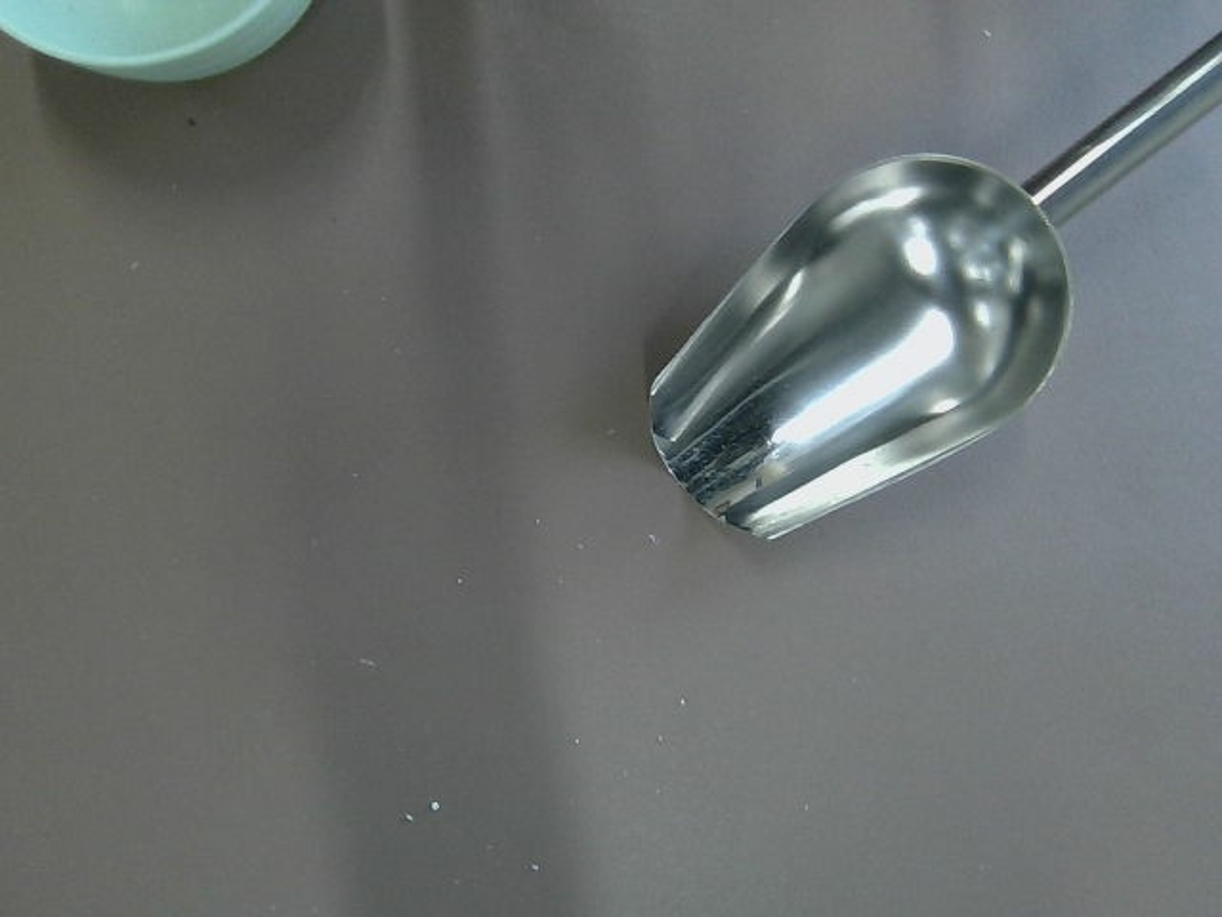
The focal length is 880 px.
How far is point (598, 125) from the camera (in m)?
0.330
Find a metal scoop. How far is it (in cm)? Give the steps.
Position in the image: (860, 344)
Edge pixels: (897, 158), (1020, 406)
Apparent span = sqrt((1020 - 897)**2 + (406 - 158)**2) = 277 px
Real span ~ 9.3 cm
Depth = focal length * real span / apparent span = 880 * 9.3 / 277 = 29.5 cm
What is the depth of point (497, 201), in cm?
33.2
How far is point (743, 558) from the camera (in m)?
0.332
